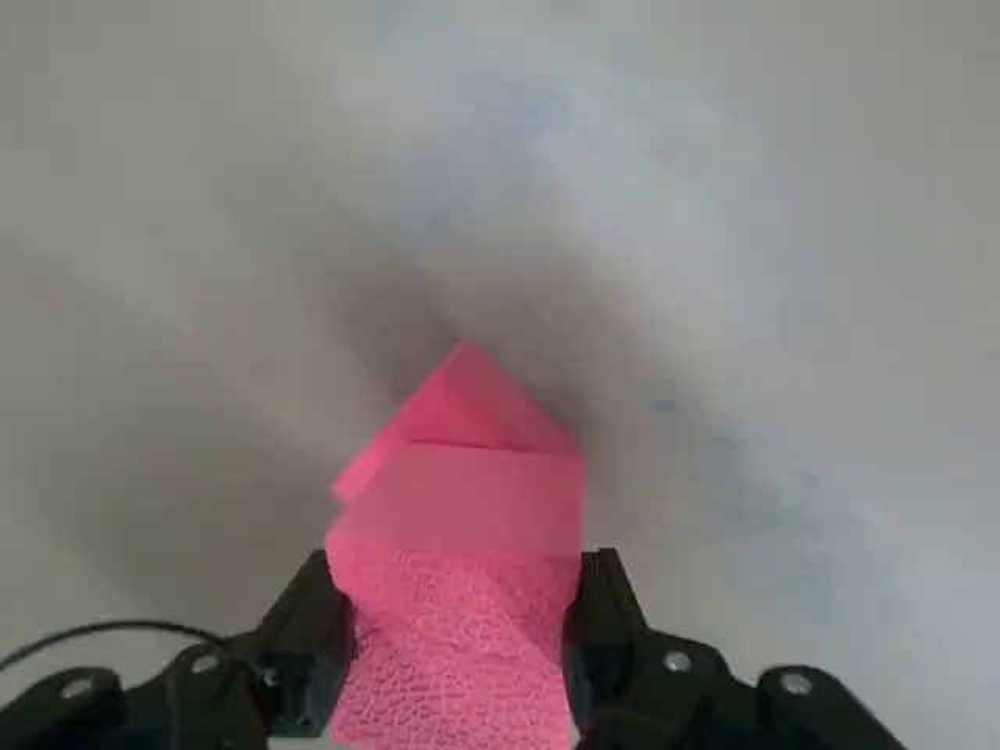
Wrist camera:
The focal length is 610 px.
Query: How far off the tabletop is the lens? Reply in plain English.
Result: It's 247 millimeters up.
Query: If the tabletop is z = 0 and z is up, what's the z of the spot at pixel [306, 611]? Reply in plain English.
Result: It's 152 millimeters up.
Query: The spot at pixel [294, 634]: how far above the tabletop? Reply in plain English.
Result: Its height is 159 millimeters.
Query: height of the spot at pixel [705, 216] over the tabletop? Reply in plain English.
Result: Its height is 0 millimeters.
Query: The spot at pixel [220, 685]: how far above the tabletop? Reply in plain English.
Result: Its height is 176 millimeters.
